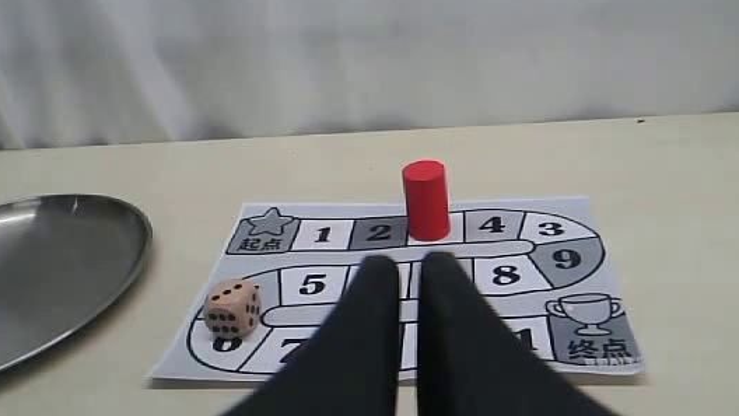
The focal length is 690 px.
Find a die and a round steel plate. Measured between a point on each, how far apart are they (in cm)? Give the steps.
Die: pixel (231, 308), depth ≈ 44.8 cm
Round steel plate: pixel (23, 271), depth ≈ 56.8 cm
Offset across the image ≈ 19.6 cm
Depth offset = 56.8 − 44.8 = 12.0 cm
Straight-line distance = √(offset across the image² + depth offset²) = √(19.6² + 12.0²) = 23.0 cm
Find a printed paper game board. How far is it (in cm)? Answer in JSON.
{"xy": [578, 356], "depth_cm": 40.8}
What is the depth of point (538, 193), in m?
0.587
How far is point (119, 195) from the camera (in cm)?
67.8
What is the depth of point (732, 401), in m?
0.369
